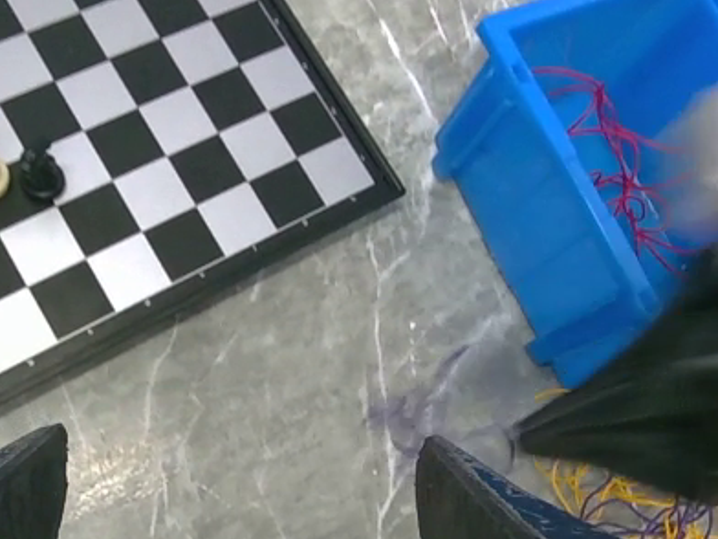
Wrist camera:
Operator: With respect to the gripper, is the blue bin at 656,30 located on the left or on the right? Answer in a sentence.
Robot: To line up with the blue bin at 656,30, the gripper must shift right.
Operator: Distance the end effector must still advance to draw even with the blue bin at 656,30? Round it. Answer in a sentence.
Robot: The remaining forward travel before the fingers are even with the blue bin at 656,30 is 36cm.
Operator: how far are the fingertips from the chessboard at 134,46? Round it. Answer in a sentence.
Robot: The Euclidean distance from the gripper fingertips to the chessboard at 134,46 is 37cm.
